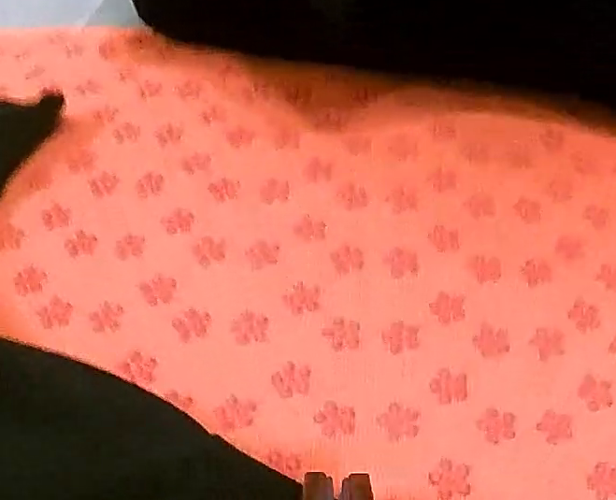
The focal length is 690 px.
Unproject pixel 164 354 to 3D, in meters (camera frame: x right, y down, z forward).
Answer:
(-0.043, 0.031, 0.203)

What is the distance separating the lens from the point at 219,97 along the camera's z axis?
0.281 m

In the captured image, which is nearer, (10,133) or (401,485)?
(401,485)

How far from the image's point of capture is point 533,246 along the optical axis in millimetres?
233

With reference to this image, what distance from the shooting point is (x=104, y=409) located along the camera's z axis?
174 mm

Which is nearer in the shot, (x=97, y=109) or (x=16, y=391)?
(x=16, y=391)

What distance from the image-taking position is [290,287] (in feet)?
0.720

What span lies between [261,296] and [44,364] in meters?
0.070

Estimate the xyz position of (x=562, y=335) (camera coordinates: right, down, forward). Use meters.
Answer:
(0.080, 0.026, 0.209)

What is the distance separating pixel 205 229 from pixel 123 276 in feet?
0.106

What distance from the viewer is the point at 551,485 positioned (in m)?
0.177

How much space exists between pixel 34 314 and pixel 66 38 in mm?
163

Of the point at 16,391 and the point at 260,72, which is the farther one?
the point at 260,72

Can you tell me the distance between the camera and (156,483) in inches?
6.35

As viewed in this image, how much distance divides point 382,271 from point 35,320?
0.370ft

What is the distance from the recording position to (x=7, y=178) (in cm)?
24.8

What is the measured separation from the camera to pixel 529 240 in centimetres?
23.5

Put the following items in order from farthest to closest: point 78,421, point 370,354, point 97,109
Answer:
point 97,109, point 370,354, point 78,421

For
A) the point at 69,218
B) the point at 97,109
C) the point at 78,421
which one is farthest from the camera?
the point at 97,109

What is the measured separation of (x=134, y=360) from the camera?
20.1 centimetres

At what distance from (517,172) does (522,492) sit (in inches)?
5.00

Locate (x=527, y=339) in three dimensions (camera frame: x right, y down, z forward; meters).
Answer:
(0.068, 0.027, 0.208)
